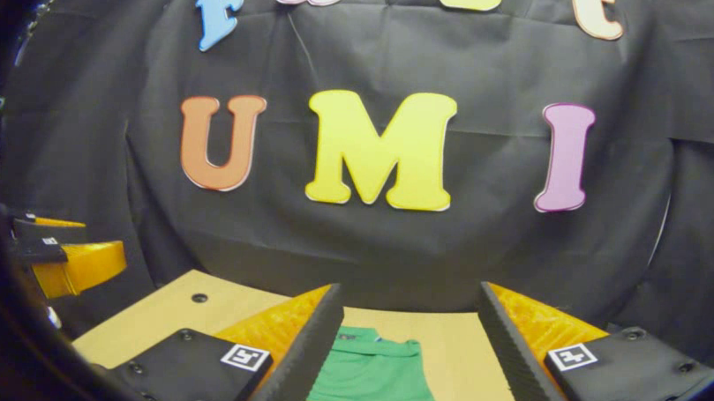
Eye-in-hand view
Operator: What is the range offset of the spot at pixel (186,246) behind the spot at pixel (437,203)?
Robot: Around 17.2 centimetres.
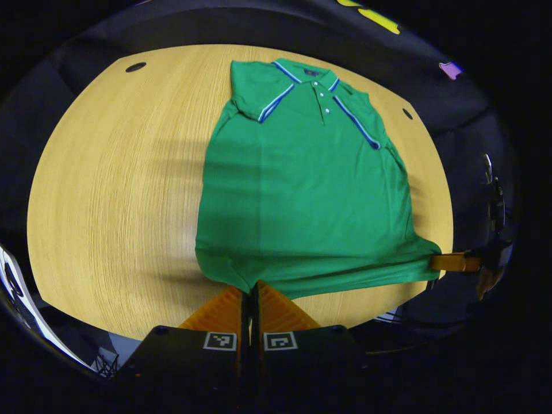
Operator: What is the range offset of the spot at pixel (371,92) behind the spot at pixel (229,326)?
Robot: Around 31.5 centimetres.
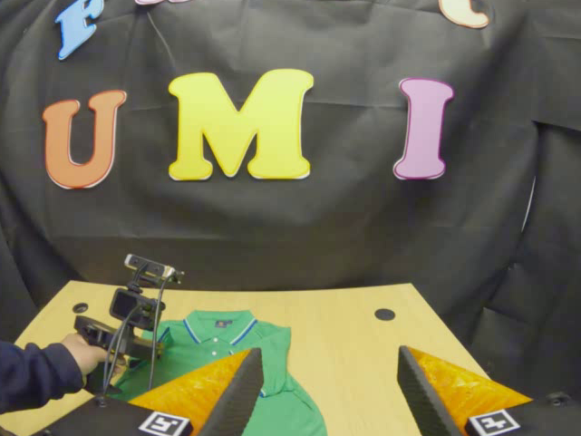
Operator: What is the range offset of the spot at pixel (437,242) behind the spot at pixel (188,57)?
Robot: Around 13.3 centimetres.
